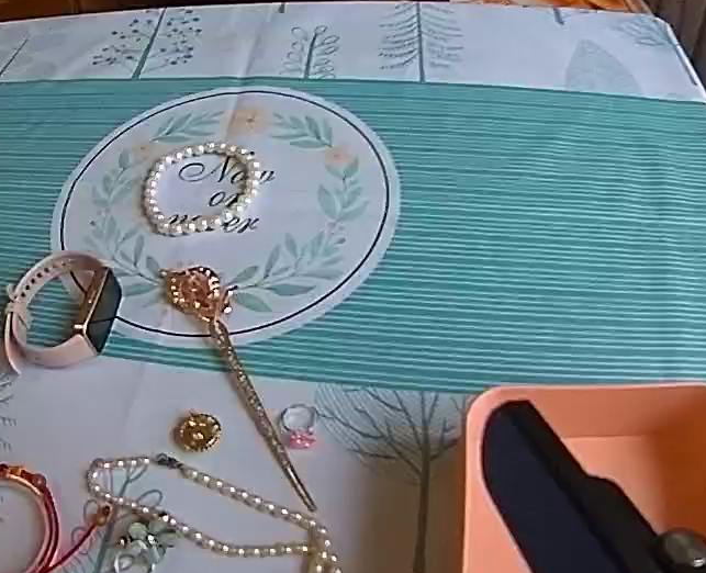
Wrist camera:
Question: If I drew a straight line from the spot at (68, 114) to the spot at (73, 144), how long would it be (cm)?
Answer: roughly 3.7 centimetres

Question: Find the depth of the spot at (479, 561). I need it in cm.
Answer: 25.5 centimetres or so.

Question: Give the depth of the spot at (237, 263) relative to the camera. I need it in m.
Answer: It's roughly 0.353 metres from the lens.

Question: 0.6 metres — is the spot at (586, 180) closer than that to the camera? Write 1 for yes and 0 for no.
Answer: 1

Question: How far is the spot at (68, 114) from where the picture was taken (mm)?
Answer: 437 millimetres or so.

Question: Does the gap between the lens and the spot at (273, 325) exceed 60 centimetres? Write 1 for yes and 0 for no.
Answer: 0

